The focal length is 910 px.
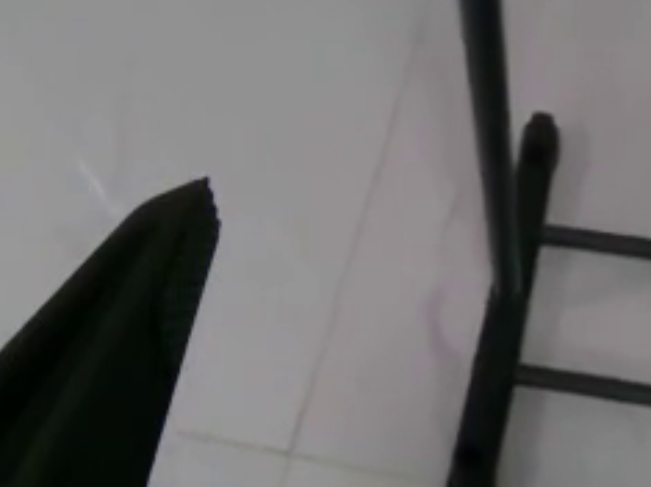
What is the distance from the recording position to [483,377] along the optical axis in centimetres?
75.1

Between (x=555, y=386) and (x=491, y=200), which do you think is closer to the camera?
(x=491, y=200)

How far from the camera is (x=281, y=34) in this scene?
1026 mm

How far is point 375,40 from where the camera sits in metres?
1.001

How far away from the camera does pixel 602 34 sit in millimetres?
946

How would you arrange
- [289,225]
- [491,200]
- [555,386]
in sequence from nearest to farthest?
[491,200] → [555,386] → [289,225]

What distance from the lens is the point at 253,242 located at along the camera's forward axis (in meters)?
0.897

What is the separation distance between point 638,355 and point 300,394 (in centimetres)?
29.9

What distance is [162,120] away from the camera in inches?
39.23

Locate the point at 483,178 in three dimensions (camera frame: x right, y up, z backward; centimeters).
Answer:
(11.3, 4.6, -62.9)

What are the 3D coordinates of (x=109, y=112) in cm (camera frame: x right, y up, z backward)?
(-22.5, 14.2, -101.3)

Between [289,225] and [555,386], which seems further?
[289,225]

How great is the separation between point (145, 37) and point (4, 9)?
18.4cm

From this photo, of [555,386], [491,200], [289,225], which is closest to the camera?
[491,200]

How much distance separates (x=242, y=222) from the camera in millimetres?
912

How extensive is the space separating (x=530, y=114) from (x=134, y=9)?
482mm

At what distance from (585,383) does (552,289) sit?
0.322 feet

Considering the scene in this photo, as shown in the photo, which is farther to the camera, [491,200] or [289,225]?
[289,225]

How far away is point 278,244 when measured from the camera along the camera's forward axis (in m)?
0.892

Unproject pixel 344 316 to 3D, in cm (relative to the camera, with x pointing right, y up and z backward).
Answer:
(2.1, -6.7, -83.9)

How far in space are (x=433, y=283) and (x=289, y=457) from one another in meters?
0.202

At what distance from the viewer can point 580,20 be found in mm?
963

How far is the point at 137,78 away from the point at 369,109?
26.5 centimetres
